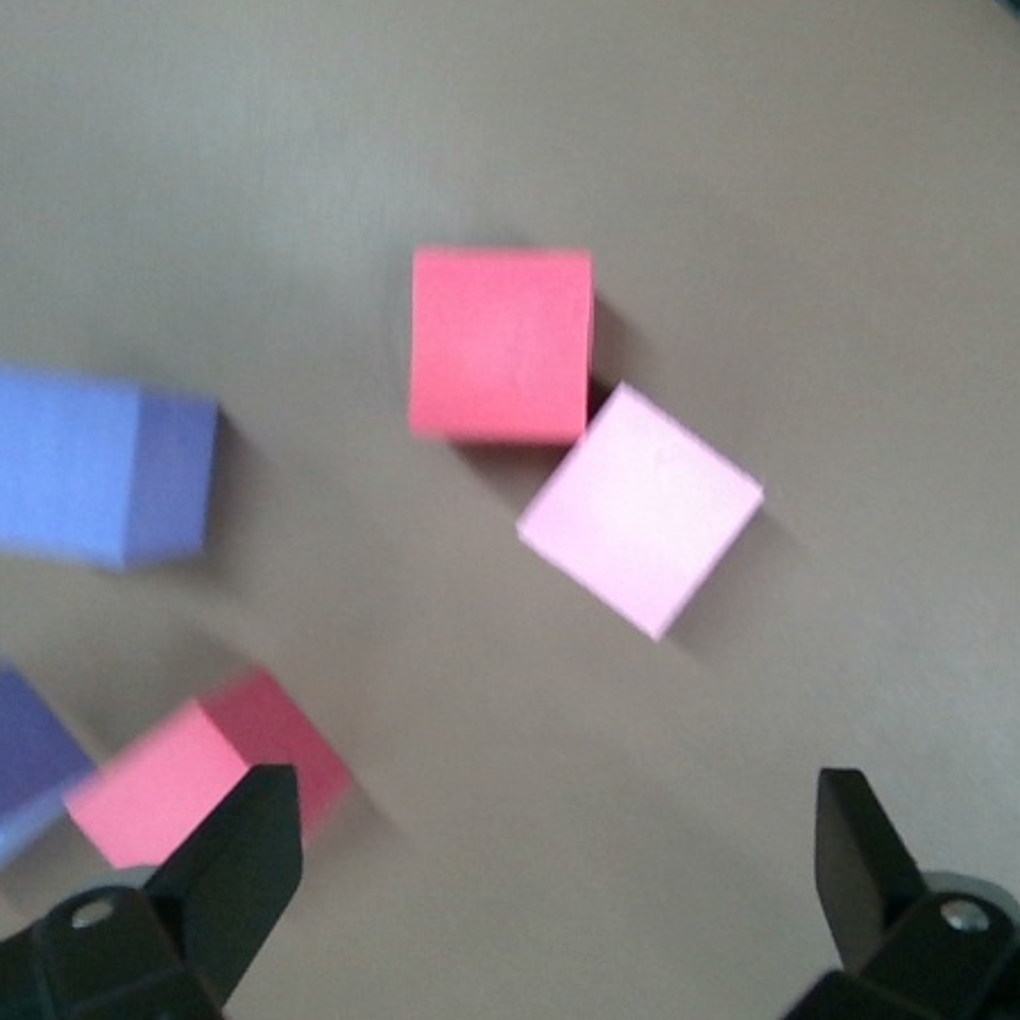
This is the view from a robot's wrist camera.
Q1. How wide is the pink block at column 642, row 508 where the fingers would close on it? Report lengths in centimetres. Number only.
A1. 6.1

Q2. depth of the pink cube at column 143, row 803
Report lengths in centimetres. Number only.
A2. 29.9

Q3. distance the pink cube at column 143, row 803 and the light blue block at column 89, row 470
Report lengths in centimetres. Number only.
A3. 11.6

